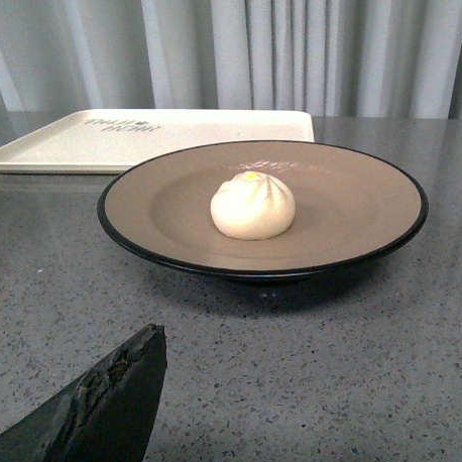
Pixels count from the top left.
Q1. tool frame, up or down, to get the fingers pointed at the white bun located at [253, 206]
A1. Down

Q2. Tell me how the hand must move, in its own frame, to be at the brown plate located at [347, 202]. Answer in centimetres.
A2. Right 3.9 centimetres, down 5.9 centimetres, forward 21.7 centimetres

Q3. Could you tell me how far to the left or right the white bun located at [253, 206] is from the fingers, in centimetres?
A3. Left 3.0 centimetres

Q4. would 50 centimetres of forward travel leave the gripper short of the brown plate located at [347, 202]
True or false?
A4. False

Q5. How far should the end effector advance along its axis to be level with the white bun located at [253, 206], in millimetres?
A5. 160 millimetres

